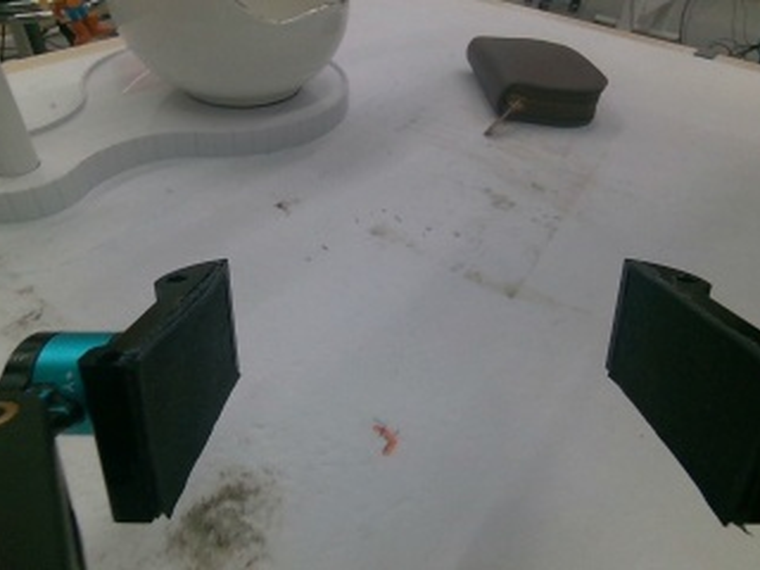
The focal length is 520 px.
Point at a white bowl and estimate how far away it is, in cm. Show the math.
Location: (236, 51)
Opposite edges: (136, 53), (333, 53)
Size in the image = 333 - 136 = 197 px
Actual size ≈ 10.8 cm
Depth = focal length * actual size / size in the image = 520 * 10.8 / 197 = 28.5 cm
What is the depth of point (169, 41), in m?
0.263
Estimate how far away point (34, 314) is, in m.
0.191
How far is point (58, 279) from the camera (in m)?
0.206
